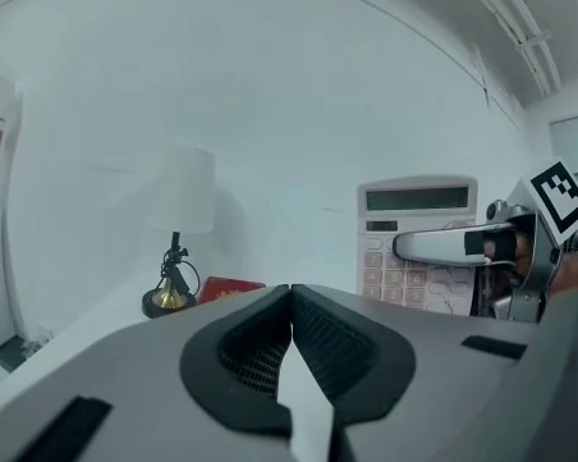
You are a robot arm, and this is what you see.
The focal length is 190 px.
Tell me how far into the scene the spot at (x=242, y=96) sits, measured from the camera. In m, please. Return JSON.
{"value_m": 0.496}
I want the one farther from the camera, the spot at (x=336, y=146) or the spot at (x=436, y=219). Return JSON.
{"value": "spot at (x=336, y=146)"}
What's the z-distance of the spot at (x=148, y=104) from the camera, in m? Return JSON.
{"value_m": 0.428}
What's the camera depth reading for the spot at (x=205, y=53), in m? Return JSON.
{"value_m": 0.437}
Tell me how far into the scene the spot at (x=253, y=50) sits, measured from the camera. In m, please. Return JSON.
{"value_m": 0.474}
